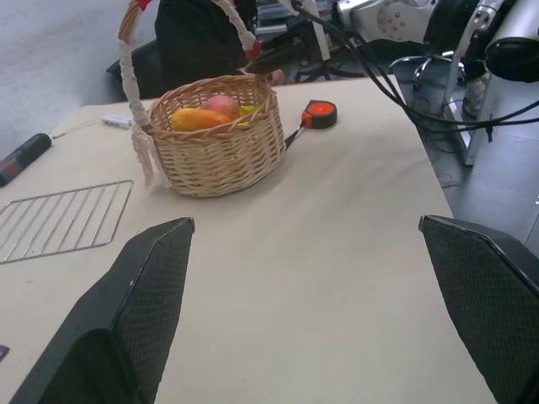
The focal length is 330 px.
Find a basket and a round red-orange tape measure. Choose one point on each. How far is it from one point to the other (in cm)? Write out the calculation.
Basket: pixel (220, 160), depth ≈ 44.0 cm
Round red-orange tape measure: pixel (318, 115), depth ≈ 58.1 cm
Gap in the image plane ≈ 17.9 cm
Depth gap = 58.1 - 44.0 = 14.1 cm
Distance = sqrt(gap in the image plane^2 + depth gap^2) = sqrt(17.9^2 + 14.1^2) = 22.8 cm
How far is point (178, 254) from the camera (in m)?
0.090
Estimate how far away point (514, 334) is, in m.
0.065
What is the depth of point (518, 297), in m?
0.064
